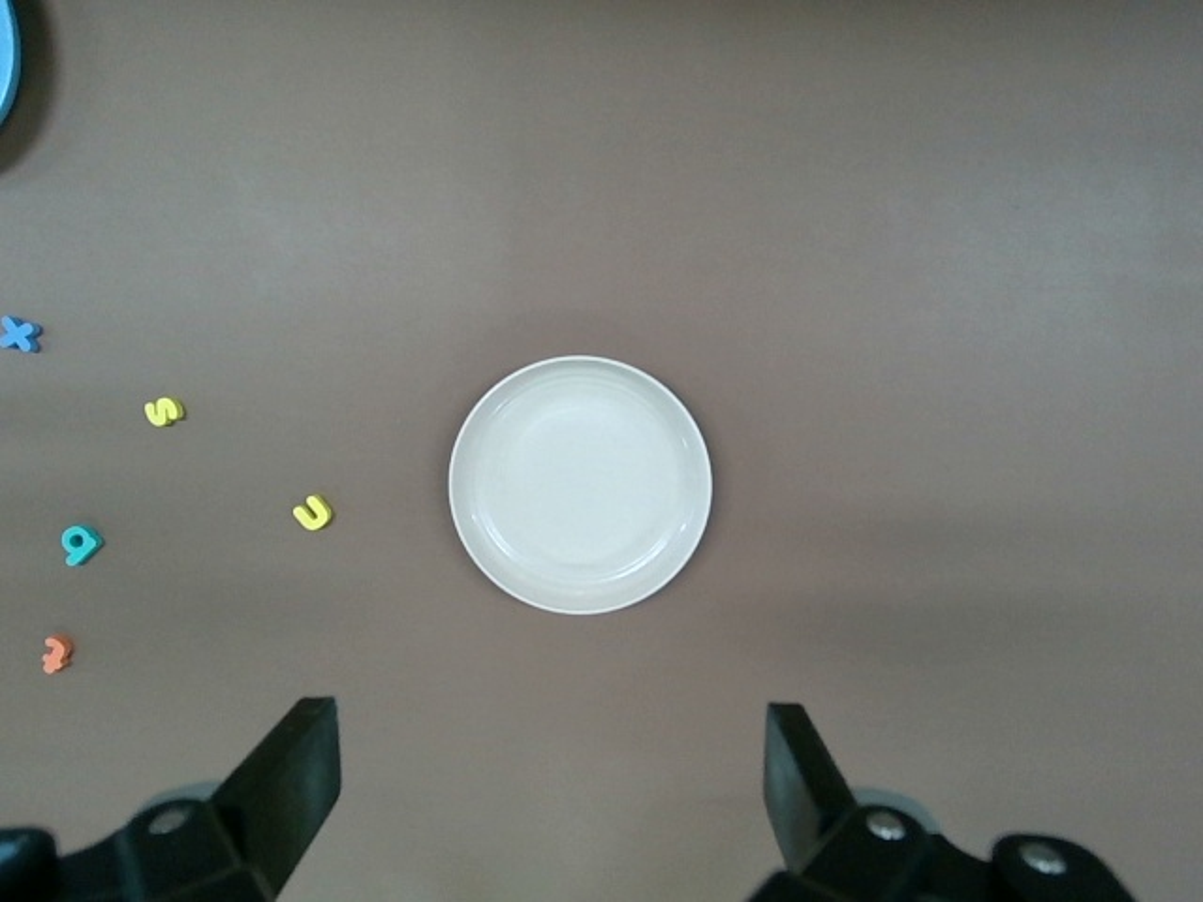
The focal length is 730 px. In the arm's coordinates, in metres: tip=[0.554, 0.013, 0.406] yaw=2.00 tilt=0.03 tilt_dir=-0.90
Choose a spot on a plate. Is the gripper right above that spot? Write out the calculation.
Plate: pixel (578, 487)
Where the gripper would land: (602, 466)
Offset right in the image: about -0.020 m
Offset up in the image: about -0.016 m
Image right, in the arm's axes = (cos(yaw), sin(yaw)) = (cos(2.00), sin(2.00)) = (-0.416, 0.909)
Image up, in the arm's axes = (-sin(yaw), cos(yaw)) = (-0.909, -0.416)
Move = offset right * image right + offset up * image up = -0.020 * (-0.416, 0.909) + (-0.016) * (-0.909, -0.416) = (0.023, -0.012) m
New position = tip + move = (0.554, 0.013) + (0.023, -0.012) = (0.577, 0.001) m
Distance to move = sqrt(0.023^2 + (-0.012)^2) = 0.026 m
Lined up (within 0.02 m)? 0.026 >= 0.02, so no
